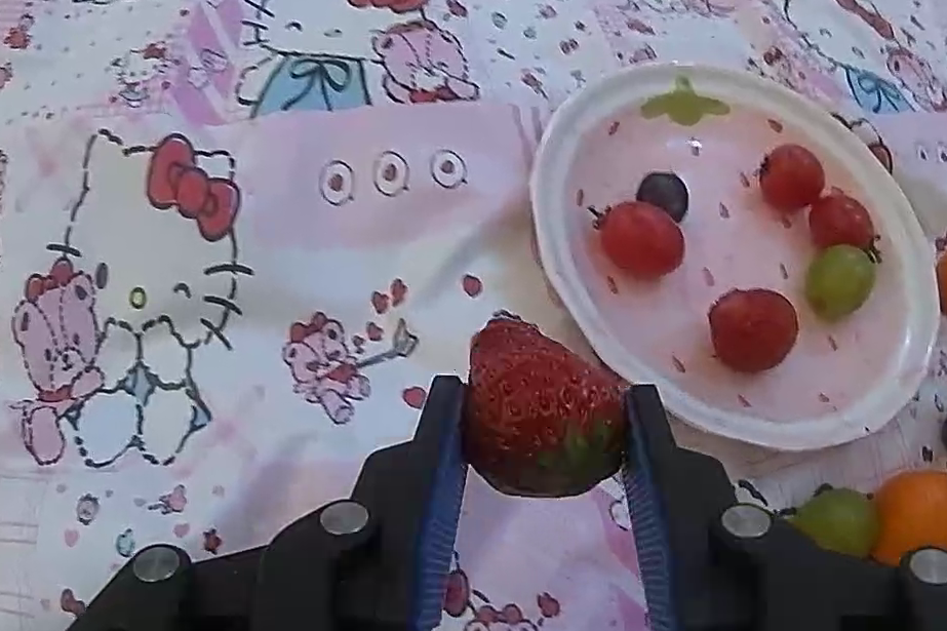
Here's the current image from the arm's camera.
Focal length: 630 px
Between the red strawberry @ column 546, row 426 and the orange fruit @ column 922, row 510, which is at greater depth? The orange fruit.
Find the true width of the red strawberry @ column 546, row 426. About 2.9 cm.
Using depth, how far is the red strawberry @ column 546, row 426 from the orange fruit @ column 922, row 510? About 17.0 cm.
